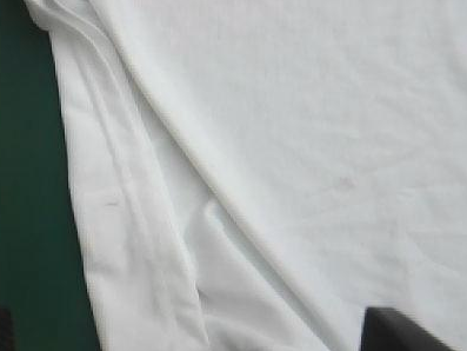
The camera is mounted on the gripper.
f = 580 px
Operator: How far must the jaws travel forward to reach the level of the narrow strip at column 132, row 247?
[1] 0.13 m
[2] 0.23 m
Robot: 2
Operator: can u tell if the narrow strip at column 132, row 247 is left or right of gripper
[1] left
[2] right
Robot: 1
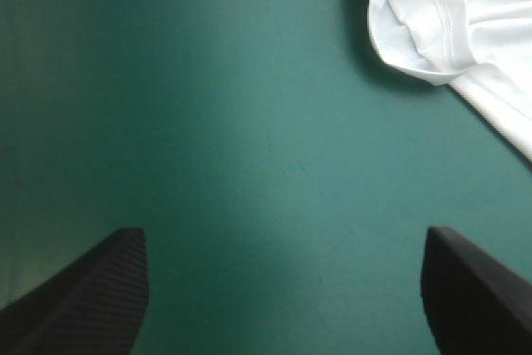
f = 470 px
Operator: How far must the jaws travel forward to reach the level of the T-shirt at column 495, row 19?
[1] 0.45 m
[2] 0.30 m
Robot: 2
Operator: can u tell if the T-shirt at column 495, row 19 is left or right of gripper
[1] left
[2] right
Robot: 2
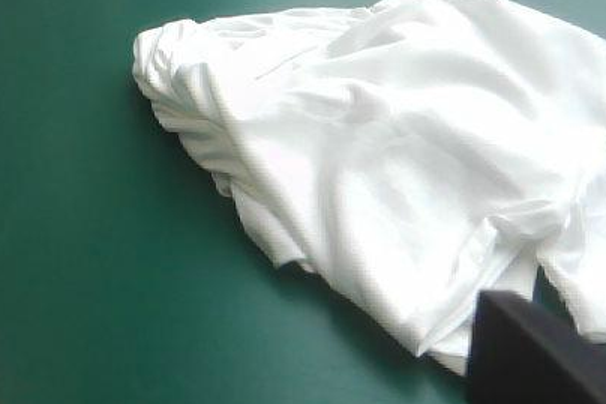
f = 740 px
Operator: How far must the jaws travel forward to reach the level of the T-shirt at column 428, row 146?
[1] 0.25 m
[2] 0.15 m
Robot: 1
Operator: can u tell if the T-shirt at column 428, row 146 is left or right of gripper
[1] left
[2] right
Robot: 2
